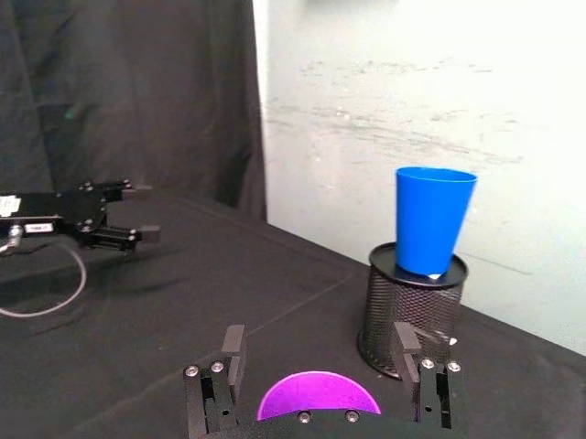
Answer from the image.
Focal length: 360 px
Prompt: How far back from the lens is pixel [287, 26]? Report lengths in centimetres. Round it.
Response: 92

Prompt: How far away from the viewer does pixel [307, 250] sit? Report lengths in centimetres. Round it.
Response: 57

Prompt: Pixel [289, 25] from pixel [26, 133], distance? Report lengths in centimetres. Round it.
Response: 65

Prompt: What depth does the camera see pixel [160, 92] at? Report lengths in centimetres. Round it.
Response: 85

Prompt: What's the camera depth reading for pixel [276, 152]? Report lengths in centimetres. Round it.
Response: 106

Prompt: At what distance from the camera does pixel [26, 133] appear? Report lengths in centimetres. Round it.
Response: 70

Prompt: What is the distance between pixel [307, 250] and pixel [233, 177], measured point to point? Report lengths in centimetres. Round it.
Response: 55

Prompt: I'd like the distance from the camera to pixel [233, 177]. Report lengths in centimetres. Round it.
Response: 105

